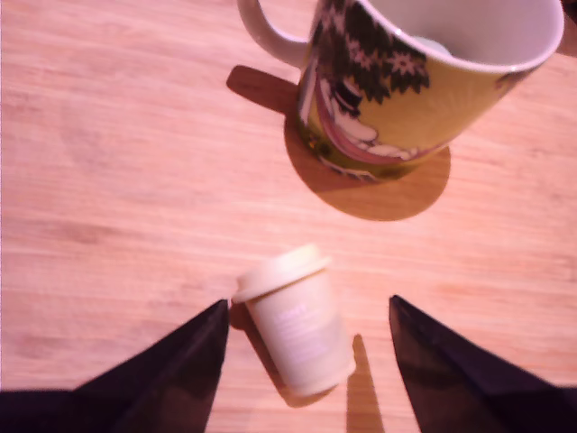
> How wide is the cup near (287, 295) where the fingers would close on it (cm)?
2.7 cm
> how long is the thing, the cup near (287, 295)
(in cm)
4.5 cm
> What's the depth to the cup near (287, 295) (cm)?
12.5 cm
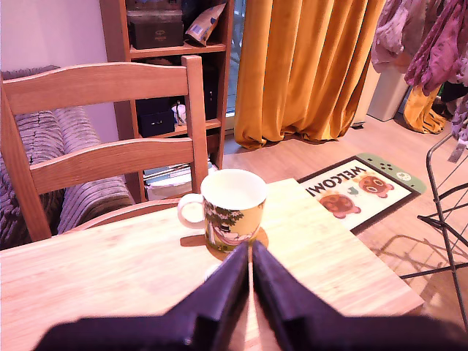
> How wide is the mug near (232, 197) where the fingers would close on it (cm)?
8.8 cm
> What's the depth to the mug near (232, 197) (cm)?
44.7 cm
